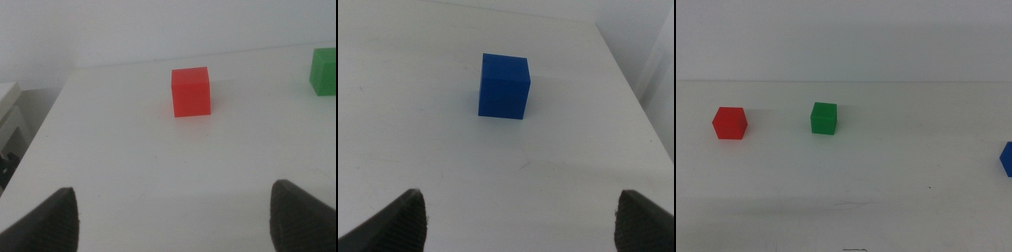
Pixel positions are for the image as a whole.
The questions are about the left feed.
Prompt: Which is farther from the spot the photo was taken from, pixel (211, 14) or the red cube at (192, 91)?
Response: pixel (211, 14)

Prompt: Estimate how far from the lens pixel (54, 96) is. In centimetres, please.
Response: ~65.7 cm

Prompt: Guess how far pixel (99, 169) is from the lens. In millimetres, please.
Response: ~372 mm

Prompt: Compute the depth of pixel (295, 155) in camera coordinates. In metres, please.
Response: ~0.355 m

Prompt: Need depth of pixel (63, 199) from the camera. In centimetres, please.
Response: ~10.3 cm

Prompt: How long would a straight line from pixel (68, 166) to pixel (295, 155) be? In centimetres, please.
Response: ~26.3 cm

